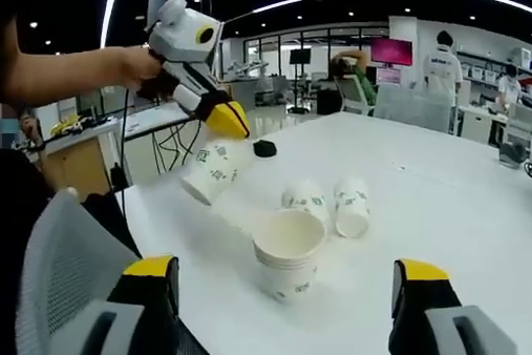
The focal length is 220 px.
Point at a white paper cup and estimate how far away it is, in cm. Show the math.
Location: (216, 165)
Opposite edges: (190, 193), (239, 141)
Size in the image = √((239 − 190)² + (193 − 141)²) = 71 px
True size ≈ 8.2 cm
Distance from the camera = focal length × true size ÷ size in the image = 220 × 8.2 ÷ 71 = 25.4 cm
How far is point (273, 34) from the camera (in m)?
5.29
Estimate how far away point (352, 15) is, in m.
4.54
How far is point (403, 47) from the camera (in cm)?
245.9
